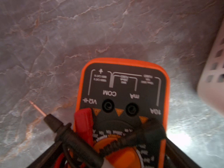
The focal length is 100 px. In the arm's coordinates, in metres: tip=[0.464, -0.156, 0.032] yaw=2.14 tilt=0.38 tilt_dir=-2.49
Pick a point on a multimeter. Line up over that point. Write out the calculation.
Multimeter: pixel (124, 90)
Spot straight below the gripper: (112, 140)
Offset right in the image ≈ 0.010 m
Offset up in the image ≈ 0.049 m
Image right, in the arm's axes = (cos(yaw), sin(yaw)) = (cos(2.14), sin(2.14)) = (-0.539, 0.842)
Image up, in the arm's axes = (-sin(yaw), cos(yaw)) = (-0.842, -0.539)
Move = offset right × image right + offset up × image up = 0.010 × (-0.539, 0.842) + 0.049 × (-0.842, -0.539) = (-0.047, -0.018) m
Goal = tip + move = (0.464, -0.156) + (-0.047, -0.018) = (0.417, -0.174) m
Distance to move = √((-0.047)² + (-0.018)²) = 0.050 m
Lined up to begin with (within 0.02 m)? 0.050 ≥ 0.02, so no
